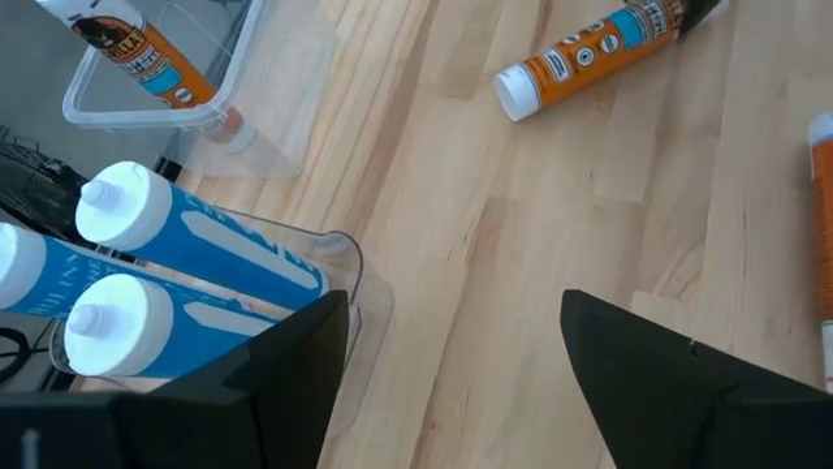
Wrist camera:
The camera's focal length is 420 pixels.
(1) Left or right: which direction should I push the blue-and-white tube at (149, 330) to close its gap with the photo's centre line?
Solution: Right.
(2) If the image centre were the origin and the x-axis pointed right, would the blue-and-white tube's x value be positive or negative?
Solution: Negative.
